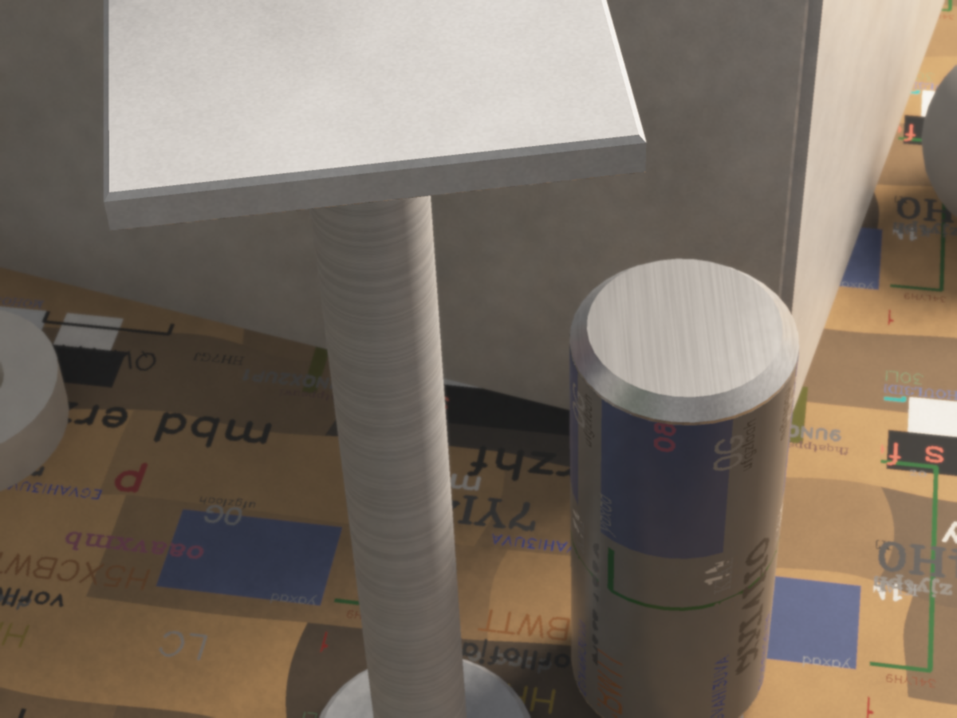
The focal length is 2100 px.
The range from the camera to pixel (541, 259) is 60.7 centimetres.
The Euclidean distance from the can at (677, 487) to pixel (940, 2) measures 35.5 centimetres.
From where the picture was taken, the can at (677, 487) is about 48.4 centimetres away.
